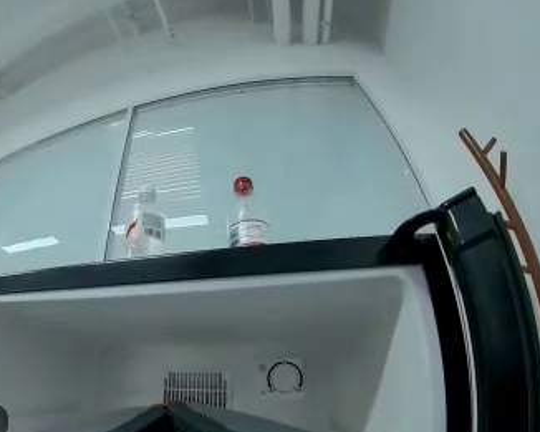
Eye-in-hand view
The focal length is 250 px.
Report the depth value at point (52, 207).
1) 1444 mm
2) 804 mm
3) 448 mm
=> 2
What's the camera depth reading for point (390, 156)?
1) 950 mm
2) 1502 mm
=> 1
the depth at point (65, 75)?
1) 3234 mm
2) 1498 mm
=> 2
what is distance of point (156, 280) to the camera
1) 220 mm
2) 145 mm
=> 2
